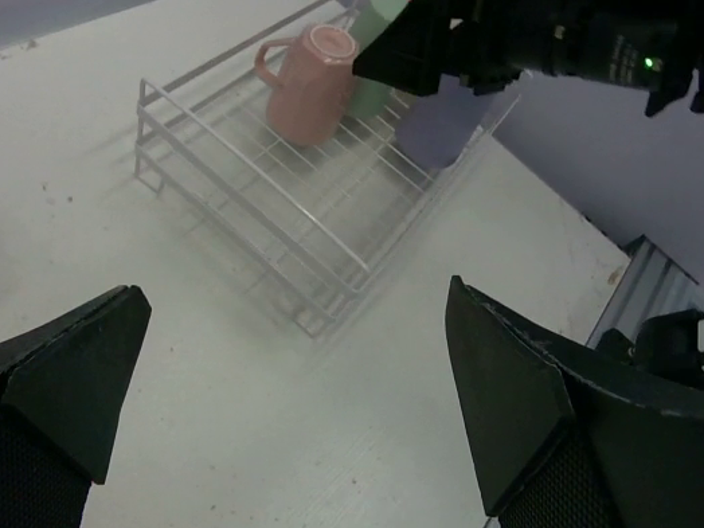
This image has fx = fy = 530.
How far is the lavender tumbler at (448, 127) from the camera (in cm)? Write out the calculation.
Real size ≈ 7.5 cm
Edges: (414, 105), (468, 140)
Size in pixels = sqrt((468 - 414)^2 + (140 - 105)^2) = 64 px
Depth = focal length * real size / size in pixels = 530 * 7.5 / 64 = 62.1 cm
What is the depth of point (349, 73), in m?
0.52
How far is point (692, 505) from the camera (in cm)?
5.7
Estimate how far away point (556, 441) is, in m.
0.09
